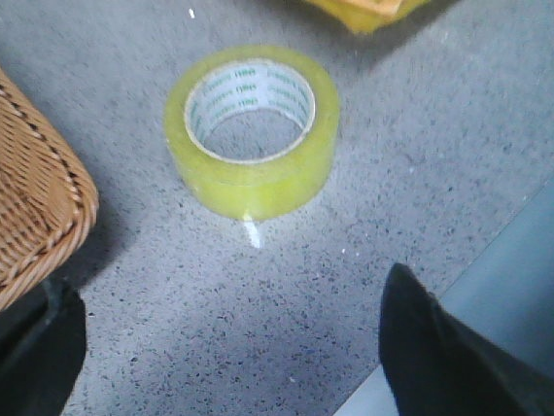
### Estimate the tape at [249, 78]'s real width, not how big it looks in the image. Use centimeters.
10.4 centimeters

